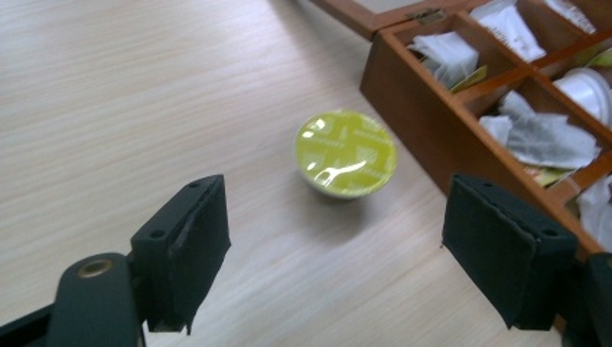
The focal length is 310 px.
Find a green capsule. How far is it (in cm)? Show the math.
Pixel: (347, 153)
Edge pixels: (296, 154), (396, 154)
Size in pixels = 396 - 296 = 100 px
Real size ~ 5.1 cm
Depth = focal length * real size / size in pixels = 310 * 5.1 / 100 = 15.8 cm
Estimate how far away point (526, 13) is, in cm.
22.5
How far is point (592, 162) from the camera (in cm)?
15.1
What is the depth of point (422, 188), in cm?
19.6
